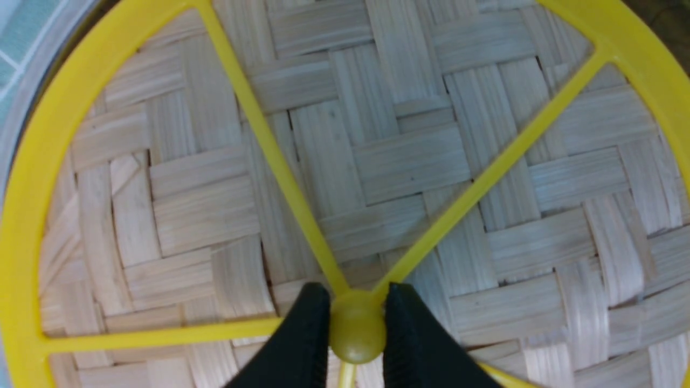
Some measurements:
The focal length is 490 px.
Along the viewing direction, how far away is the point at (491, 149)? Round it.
around 12 centimeters
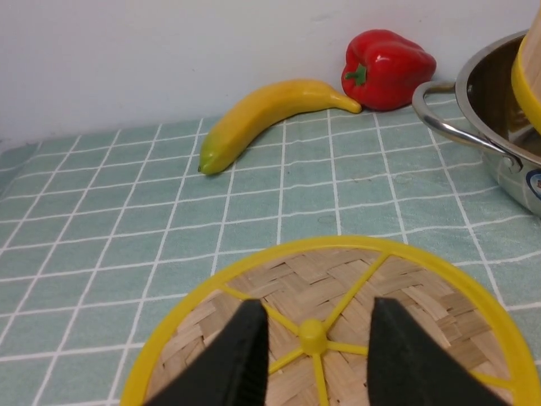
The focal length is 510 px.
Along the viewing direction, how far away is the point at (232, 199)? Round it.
around 40 centimeters
